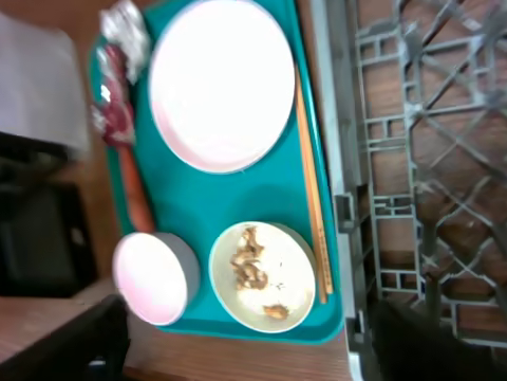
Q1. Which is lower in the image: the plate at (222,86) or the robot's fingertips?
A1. The robot's fingertips are lower in the image.

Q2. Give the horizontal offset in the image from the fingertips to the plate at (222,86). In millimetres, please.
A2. 35 millimetres left, approximately.

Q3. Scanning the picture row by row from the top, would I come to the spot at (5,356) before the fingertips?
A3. No.

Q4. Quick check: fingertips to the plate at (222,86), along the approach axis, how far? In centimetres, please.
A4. 33.7 centimetres along the approach axis.

